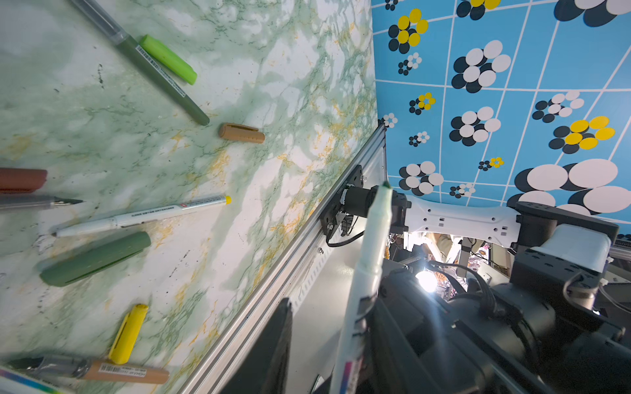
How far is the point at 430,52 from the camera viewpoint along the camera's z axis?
1.844 feet

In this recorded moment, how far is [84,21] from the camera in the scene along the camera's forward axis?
0.482 ft

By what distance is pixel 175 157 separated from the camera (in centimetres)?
20.5

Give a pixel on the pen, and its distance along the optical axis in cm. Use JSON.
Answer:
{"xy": [366, 273], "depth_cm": 6.6}

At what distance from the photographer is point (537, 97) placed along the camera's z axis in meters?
0.51

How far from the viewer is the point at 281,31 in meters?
0.29

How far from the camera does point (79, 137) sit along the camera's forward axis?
15.2cm

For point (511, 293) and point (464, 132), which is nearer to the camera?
point (511, 293)

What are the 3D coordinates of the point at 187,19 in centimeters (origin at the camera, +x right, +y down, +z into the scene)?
(-12.8, -13.6, 19.8)

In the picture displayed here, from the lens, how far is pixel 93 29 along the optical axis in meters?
0.15

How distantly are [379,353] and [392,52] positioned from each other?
0.67 m

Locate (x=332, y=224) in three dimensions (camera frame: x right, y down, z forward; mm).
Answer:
(8, 84, 477)

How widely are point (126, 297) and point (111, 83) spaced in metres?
0.16

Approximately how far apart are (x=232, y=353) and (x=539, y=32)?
77.8cm

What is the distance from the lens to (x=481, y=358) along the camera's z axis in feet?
0.33

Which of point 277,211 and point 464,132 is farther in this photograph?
point 464,132

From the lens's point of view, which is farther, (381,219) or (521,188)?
(521,188)

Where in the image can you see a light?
[426,281]

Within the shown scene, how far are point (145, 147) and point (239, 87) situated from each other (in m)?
0.11
